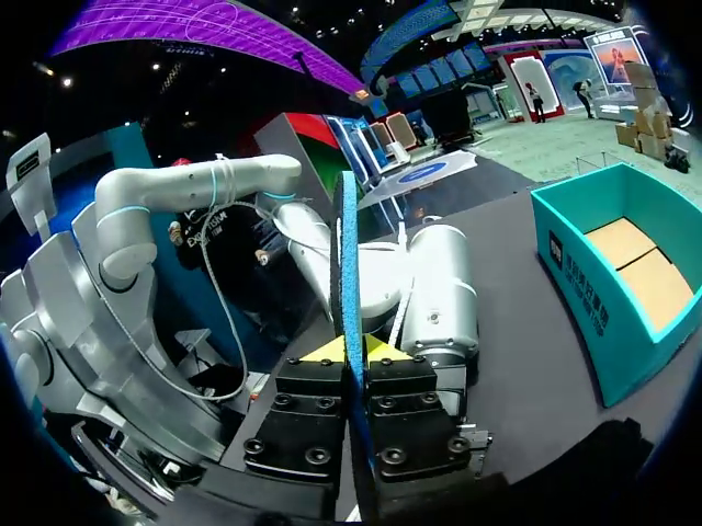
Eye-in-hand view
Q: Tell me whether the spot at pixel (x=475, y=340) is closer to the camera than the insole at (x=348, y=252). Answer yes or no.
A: No
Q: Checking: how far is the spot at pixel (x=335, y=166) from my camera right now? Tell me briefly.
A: Around 5.84 meters.
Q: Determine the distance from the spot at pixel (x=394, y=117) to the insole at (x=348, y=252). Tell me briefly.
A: About 7.89 meters, straight-line.
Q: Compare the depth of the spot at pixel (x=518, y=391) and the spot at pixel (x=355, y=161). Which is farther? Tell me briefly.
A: The spot at pixel (x=355, y=161), I'd say.
